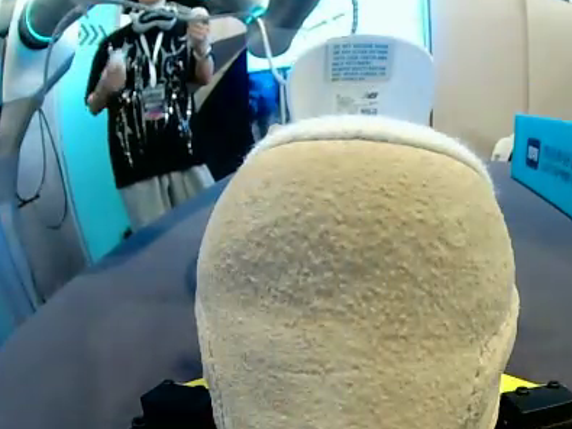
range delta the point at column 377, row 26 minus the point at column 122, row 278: 118 cm
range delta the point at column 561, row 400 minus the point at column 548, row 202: -31 cm
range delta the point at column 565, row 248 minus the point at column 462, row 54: -126 cm
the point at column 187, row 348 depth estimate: 18 cm
